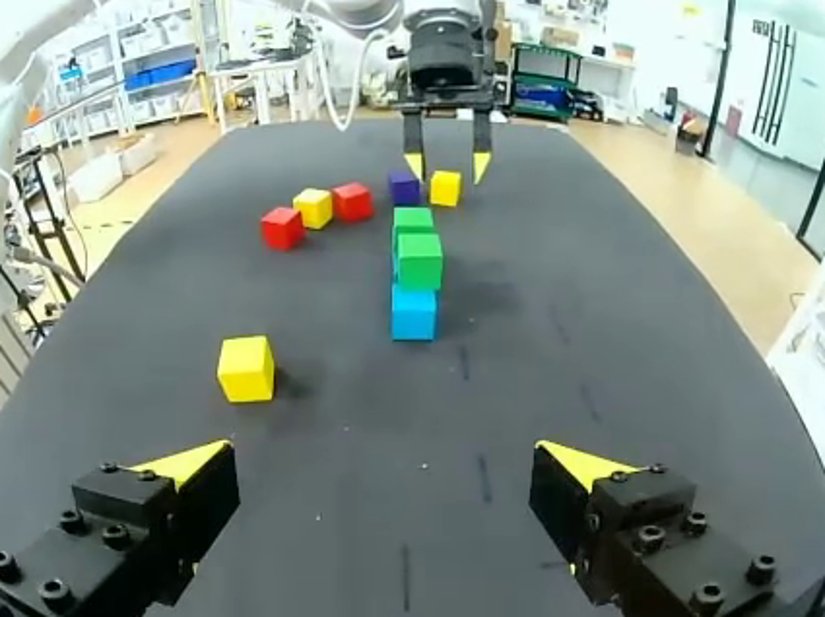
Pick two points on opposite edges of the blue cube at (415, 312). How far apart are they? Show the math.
Real size ≈ 3.5 cm
Opposite edges: (415, 292), (415, 340)
Size in the image = 340 − 292 = 48 px
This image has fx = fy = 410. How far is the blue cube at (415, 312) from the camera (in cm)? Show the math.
Depth = focal length × real size / size in the image = 410 × 3.5 / 48 = 29.9 cm
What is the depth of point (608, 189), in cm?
52.5
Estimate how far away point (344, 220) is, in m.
0.431
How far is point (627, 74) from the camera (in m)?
3.693
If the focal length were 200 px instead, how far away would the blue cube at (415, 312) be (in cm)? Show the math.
Depth = focal length × real size / size in the image = 200 × 3.5 / 48 = 14.6 cm
